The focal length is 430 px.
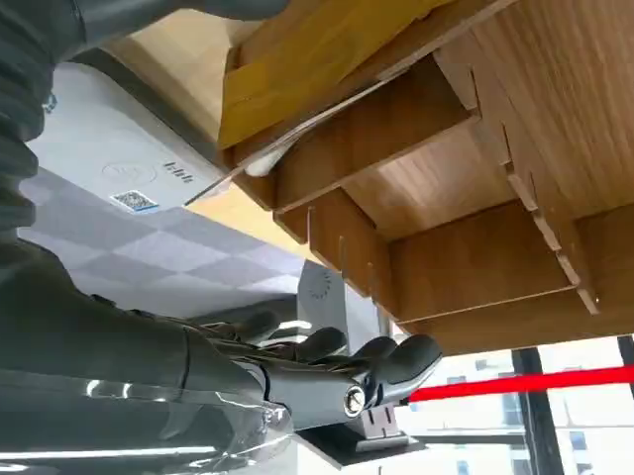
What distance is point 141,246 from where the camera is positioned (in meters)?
2.477

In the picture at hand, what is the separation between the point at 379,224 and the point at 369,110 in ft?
0.316

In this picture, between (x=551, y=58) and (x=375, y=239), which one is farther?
(x=375, y=239)

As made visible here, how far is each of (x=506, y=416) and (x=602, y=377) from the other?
8.970 feet

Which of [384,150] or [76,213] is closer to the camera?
[384,150]

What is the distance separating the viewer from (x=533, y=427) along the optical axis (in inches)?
120.78

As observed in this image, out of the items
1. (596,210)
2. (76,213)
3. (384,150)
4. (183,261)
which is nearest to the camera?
(384,150)

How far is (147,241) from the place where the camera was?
7.873ft

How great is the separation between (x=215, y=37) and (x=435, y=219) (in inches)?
5.93

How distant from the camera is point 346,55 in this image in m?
0.151

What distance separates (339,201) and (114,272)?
9.713 feet

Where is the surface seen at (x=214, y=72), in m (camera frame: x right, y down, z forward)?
(-0.055, -0.088, 0.229)

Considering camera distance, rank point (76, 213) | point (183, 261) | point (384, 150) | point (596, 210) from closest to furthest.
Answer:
1. point (384, 150)
2. point (596, 210)
3. point (76, 213)
4. point (183, 261)

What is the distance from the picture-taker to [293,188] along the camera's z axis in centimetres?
19.5

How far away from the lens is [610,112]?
0.573ft

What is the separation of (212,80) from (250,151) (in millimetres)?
80

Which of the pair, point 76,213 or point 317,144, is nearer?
point 317,144

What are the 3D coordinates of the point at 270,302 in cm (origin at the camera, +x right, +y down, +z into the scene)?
(-40.1, 56.8, 375.7)

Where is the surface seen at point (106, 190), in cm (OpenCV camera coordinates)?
(-13.7, -3.1, 28.0)

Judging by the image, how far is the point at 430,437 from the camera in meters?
3.951

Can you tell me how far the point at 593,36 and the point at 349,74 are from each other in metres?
0.092

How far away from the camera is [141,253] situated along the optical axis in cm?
256.3

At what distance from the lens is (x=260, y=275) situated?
10.107 feet
